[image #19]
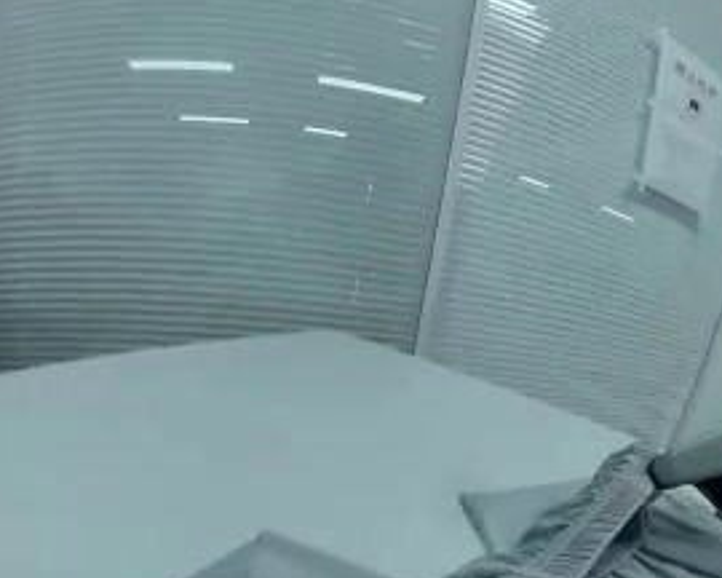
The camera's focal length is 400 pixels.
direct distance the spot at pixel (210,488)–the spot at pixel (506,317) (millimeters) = 883
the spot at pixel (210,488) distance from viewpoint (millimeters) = 250
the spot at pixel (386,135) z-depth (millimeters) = 893
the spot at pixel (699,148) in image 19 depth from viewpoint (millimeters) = 1036
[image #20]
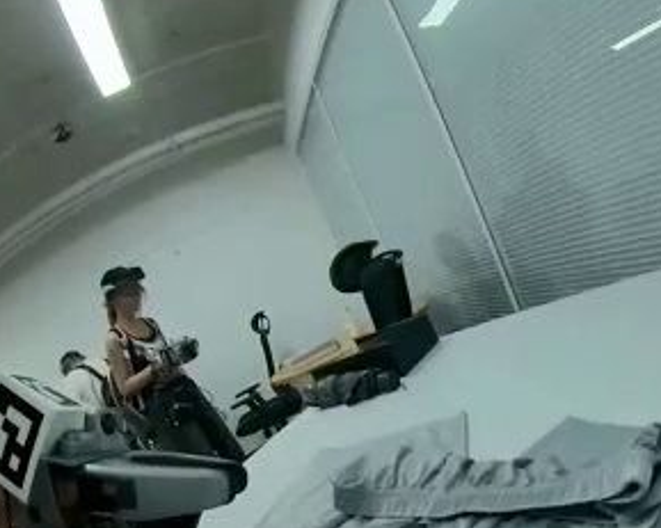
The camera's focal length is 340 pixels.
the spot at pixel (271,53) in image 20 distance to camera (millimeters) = 2971
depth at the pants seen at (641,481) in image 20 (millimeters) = 96
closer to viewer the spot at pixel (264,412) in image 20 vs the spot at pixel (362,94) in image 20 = spot at pixel (362,94) in image 20
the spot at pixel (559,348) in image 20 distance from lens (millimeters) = 407
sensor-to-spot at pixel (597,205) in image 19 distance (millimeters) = 999
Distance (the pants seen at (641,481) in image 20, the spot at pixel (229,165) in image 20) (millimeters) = 3591
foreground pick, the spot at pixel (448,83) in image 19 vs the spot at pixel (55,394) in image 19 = spot at pixel (55,394) in image 19
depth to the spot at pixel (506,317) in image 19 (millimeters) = 992
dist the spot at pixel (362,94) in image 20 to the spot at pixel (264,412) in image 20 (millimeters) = 2245
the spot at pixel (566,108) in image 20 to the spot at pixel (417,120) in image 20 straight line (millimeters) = 743
